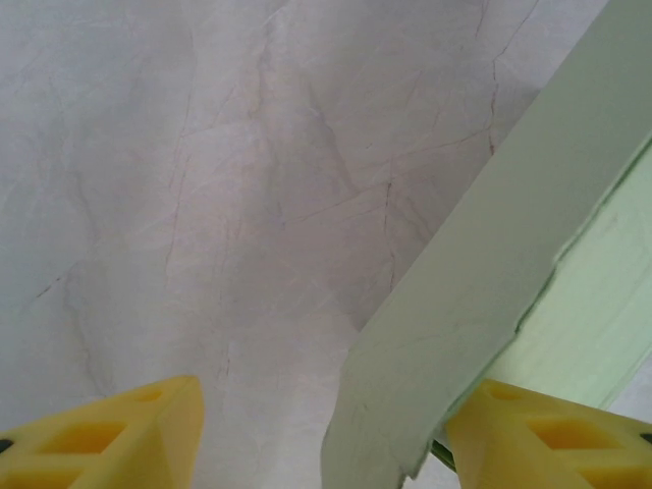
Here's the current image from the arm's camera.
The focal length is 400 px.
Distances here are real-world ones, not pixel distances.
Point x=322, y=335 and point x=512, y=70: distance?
Roughly 6.5 inches
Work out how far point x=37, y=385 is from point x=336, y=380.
Roughly 6.6 inches
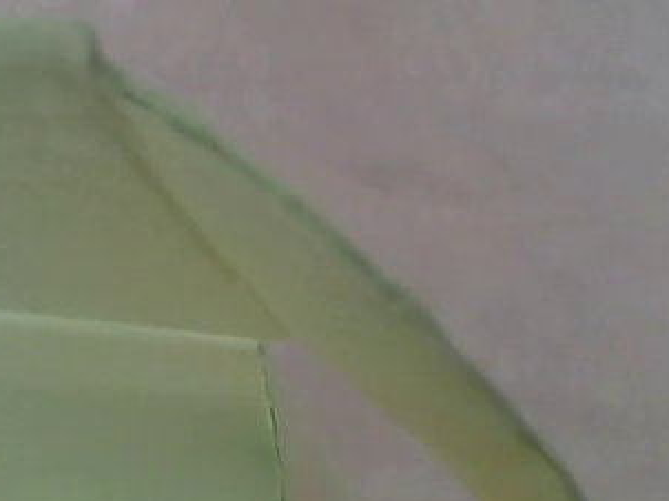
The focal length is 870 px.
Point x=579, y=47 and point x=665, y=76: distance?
Roughly 1.0 inches
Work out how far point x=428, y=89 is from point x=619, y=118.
Roughly 2.1 inches
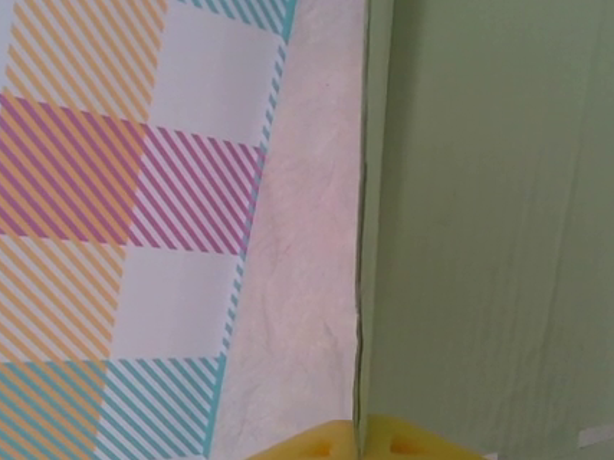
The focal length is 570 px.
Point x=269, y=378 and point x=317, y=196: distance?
Roughly 5.0 inches
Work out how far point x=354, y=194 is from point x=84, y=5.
Roughly 8.5 inches
